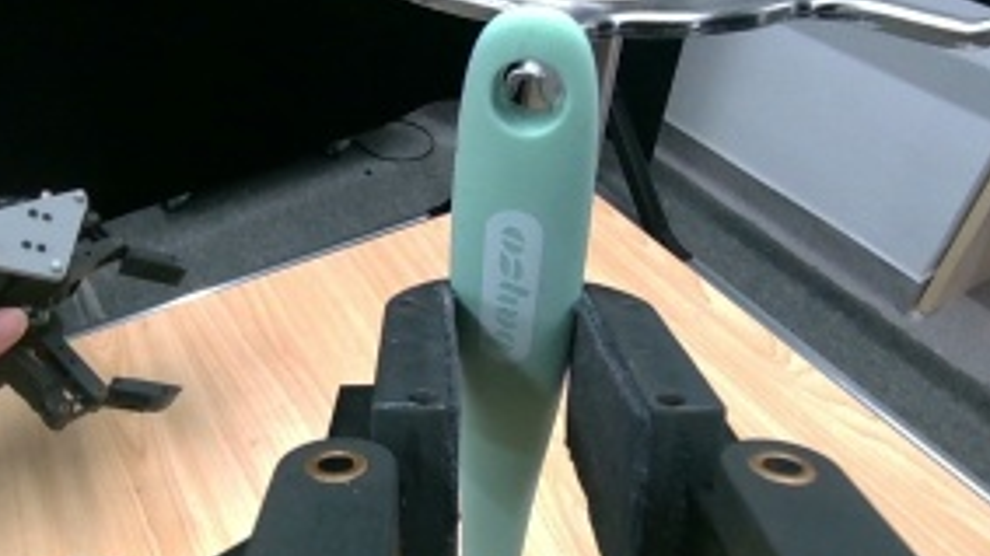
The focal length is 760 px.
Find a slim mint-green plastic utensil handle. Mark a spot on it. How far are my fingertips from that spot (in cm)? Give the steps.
Where the fingertips would meet: pixel (506, 341), depth: about 11.2 cm
Slim mint-green plastic utensil handle: pixel (526, 138), depth: about 8.9 cm
Forward = object depth - fingertip depth = 8.9 - 11.2 = -2.3 cm
Right of the fingertips: about 0.1 cm
Down from the fingertips: about -2.5 cm
Total distance = sqrt(forward^2 + right^2 + down^2) = sqrt((-2.3)^2 + 0.1^2 + (-2.5)^2) = 3.4 cm
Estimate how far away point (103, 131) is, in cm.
152.2
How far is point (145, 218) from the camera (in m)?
1.761
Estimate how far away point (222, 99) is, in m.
1.637
